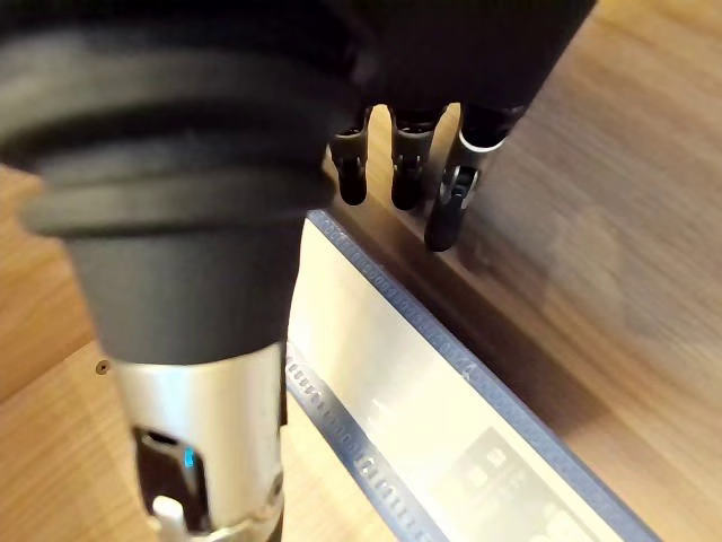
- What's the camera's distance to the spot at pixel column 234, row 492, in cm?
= 6.4
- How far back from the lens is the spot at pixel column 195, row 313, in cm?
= 5.6
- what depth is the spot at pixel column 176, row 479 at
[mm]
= 61
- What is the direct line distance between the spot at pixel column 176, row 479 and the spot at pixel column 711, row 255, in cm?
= 19.6
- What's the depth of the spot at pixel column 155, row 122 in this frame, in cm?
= 4.5
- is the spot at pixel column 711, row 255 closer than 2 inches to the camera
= No
